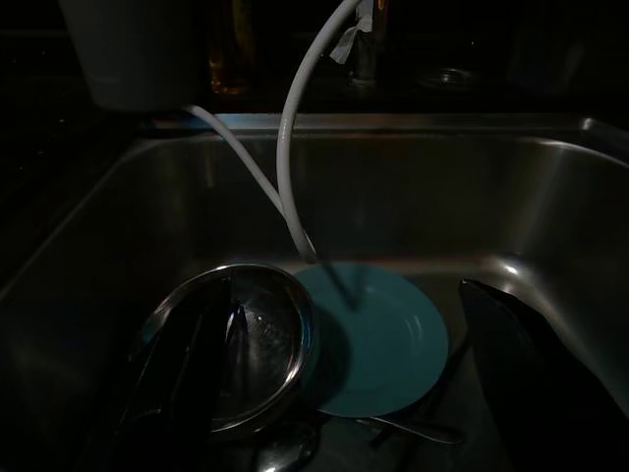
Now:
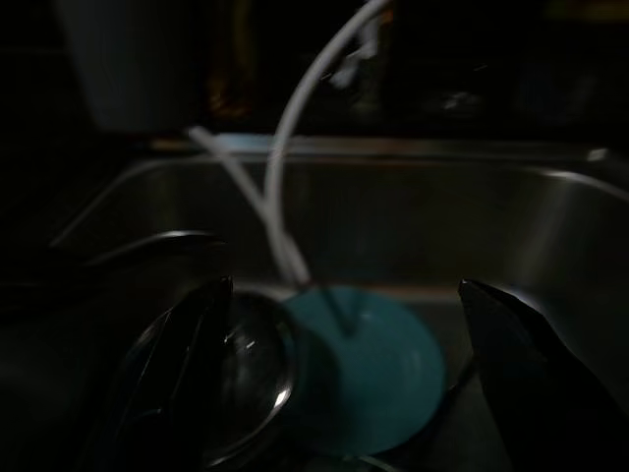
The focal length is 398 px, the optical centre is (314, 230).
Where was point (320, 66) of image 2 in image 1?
[323, 38]
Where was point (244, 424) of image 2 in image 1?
[259, 391]
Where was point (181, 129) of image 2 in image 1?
[182, 108]
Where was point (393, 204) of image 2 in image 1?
[393, 177]
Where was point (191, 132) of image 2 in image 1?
[193, 110]
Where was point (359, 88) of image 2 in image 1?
[356, 65]
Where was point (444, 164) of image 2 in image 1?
[442, 137]
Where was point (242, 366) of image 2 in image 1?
[253, 338]
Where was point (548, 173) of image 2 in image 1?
[541, 142]
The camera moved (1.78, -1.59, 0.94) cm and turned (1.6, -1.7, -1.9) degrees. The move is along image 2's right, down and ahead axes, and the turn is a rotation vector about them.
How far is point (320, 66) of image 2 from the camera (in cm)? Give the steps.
Same point in image 1: (323, 38)
Lens distortion: small
Without the rotation = (323, 38) rotated by (-1.6, 1.7, 1.9) degrees = (341, 52)
Shift in x = 341 - 320 = 21 px
Pixels from centre = 341 - 314 = 27 px
Depth = (focal length * move right - pixels from centre * move ahead) / shift = (398 * 1.78 - 27 * 0.94) / 21 = (708.44 - 25.38) / 21 = 683.06 / 21 = 32.5 cm
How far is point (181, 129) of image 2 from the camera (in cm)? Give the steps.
Same point in image 1: (182, 108)
Lens distortion: small
Without the rotation = (182, 108) rotated by (-1.6, 1.7, 1.9) degrees = (200, 117)
Shift in x = 200 - 181 = 19 px
Pixels from centre = 200 - 314 = -114 px
Depth = (focal length * move right - pixels from centre * move ahead) / shift = (398 * 1.78 - (-114) * 0.94) / 19 = (708.44 - (-107.16)) / 19 = 815.6 / 19 = 42.9 cm
